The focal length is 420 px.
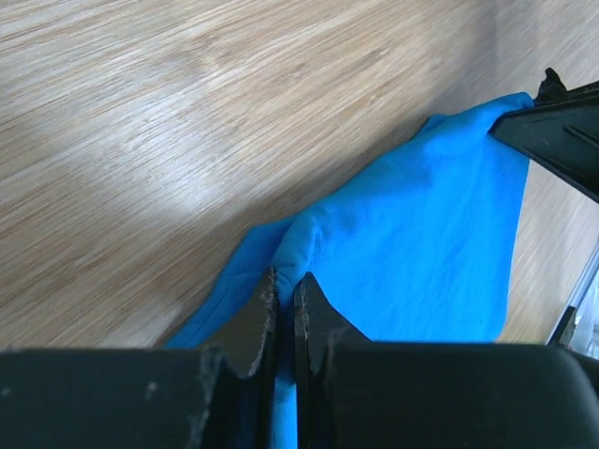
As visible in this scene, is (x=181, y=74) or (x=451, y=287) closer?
(x=181, y=74)

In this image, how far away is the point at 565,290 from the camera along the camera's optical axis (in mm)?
624

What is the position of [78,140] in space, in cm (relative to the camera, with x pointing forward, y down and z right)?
(11.2, -2.3, -6.0)

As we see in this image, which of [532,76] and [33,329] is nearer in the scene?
[33,329]

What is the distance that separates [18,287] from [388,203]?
0.472 feet

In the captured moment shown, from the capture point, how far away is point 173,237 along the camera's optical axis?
0.14 m

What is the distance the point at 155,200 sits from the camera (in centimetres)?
13.2

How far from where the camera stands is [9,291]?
0.11 m

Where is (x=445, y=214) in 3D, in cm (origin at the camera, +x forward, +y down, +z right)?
(22.9, -0.6, 8.0)

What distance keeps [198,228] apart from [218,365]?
0.12m

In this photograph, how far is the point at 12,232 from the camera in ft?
0.35

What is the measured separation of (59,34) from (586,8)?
467 mm

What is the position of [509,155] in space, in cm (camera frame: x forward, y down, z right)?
(25.1, -4.1, 12.6)

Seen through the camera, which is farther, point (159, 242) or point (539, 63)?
point (539, 63)

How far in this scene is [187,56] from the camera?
129mm

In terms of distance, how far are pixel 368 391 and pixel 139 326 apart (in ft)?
0.41

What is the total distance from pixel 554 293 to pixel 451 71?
18.12 inches

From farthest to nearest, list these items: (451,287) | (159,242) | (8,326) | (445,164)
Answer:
(451,287) > (445,164) > (159,242) > (8,326)

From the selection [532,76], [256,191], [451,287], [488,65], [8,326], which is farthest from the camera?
[532,76]

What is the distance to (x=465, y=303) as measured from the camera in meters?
0.27

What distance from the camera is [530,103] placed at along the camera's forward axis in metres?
0.24

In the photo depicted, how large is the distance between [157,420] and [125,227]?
10.7 centimetres

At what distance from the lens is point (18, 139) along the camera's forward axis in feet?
0.34
